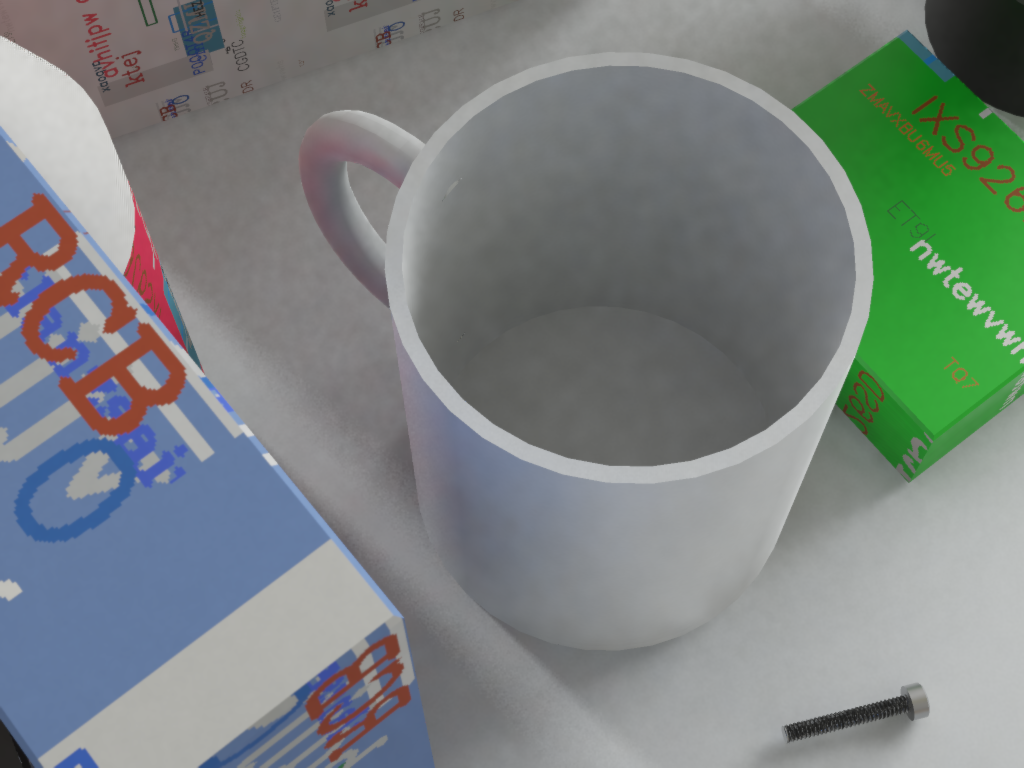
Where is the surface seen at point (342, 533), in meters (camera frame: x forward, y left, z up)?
(0.392, 0.038, -0.034)

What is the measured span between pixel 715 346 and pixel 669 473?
12.3 cm

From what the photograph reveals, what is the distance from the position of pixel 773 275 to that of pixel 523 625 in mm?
93

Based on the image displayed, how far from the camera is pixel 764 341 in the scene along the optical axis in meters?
0.380

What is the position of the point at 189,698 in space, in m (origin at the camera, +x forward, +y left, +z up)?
(0.186, 0.034, -0.034)

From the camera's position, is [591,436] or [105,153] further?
[591,436]

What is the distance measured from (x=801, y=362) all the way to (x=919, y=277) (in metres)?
0.047

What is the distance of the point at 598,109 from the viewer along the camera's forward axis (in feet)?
1.094

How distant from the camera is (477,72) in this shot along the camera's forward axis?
44.2 centimetres

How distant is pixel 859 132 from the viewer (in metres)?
0.403

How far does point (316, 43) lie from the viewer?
432 millimetres

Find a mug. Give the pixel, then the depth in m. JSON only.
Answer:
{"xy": [606, 331], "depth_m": 0.408}

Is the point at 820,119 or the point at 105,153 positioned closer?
the point at 105,153

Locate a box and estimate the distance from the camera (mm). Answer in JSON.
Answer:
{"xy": [929, 251], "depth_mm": 391}

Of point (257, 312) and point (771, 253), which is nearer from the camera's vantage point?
point (771, 253)

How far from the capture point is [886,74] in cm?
41.0

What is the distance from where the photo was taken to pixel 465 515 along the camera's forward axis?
336mm

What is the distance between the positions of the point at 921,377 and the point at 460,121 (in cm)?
12.5

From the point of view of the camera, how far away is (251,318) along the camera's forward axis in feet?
1.358
